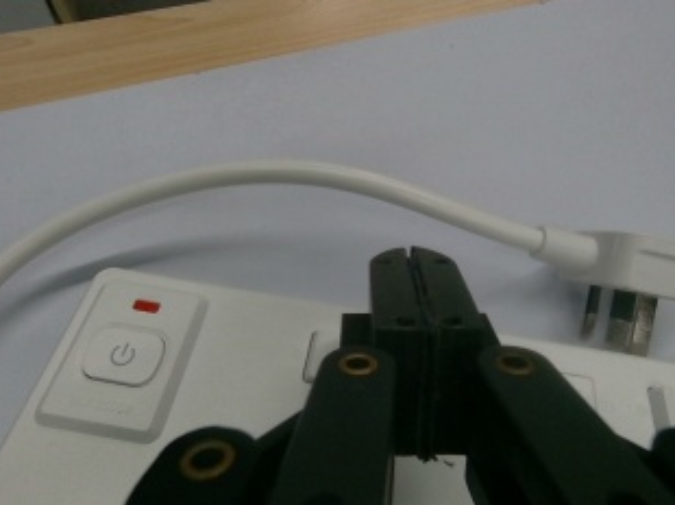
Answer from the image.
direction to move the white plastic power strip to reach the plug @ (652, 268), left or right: right
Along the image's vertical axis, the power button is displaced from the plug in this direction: down.
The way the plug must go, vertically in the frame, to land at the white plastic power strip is down.
